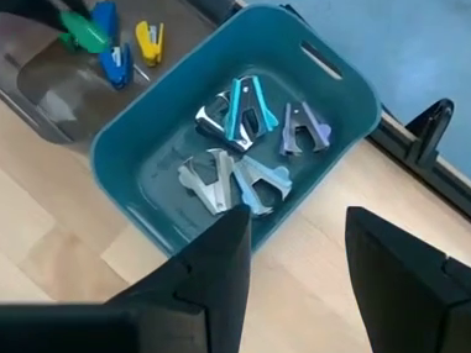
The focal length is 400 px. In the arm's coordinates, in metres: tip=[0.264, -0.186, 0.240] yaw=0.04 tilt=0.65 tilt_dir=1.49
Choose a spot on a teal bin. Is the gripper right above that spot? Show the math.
Teal bin: pixel (263, 45)
Where the gripper would land: (249, 257)
Offset right in the image ≈ 0.008 m
Offset up in the image ≈ 0.184 m
Image right, in the arm's axes = (cos(yaw), sin(yaw)) = (cos(0.04), sin(0.04)) = (0.999, 0.040)
Image up, in the arm's axes = (-sin(yaw), cos(yaw)) = (-0.040, 0.999)
Move = offset right * image right + offset up * image up = 0.008 * (0.999, 0.040) + 0.184 * (-0.040, 0.999) = (0.001, 0.184) m
New position = tip + move = (0.264, -0.186) + (0.001, 0.184) = (0.265, -0.002) m
Distance to move = sqrt(0.001^2 + 0.184^2) = 0.184 m
Lined up (within 0.02 m)? 0.184 >= 0.02, so no
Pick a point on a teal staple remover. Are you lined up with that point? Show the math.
Teal staple remover: pixel (250, 114)
Where the gripper would land: (249, 257)
Offset right in the image ≈ -0.002 m
Offset up in the image ≈ 0.125 m
Image right, in the arm's axes = (cos(yaw), sin(yaw)) = (cos(0.04), sin(0.04)) = (0.999, 0.040)
Image up, in the arm's axes = (-sin(yaw), cos(yaw)) = (-0.040, 0.999)
Move = offset right * image right + offset up * image up = -0.002 * (0.999, 0.040) + 0.125 * (-0.040, 0.999) = (-0.007, 0.125) m
New position = tip + move = (0.264, -0.186) + (-0.007, 0.125) = (0.257, -0.061) m
Distance to move = sqrt((-0.007)^2 + 0.125^2) = 0.125 m
Lined up (within 0.02 m)? 0.125 >= 0.02, so no
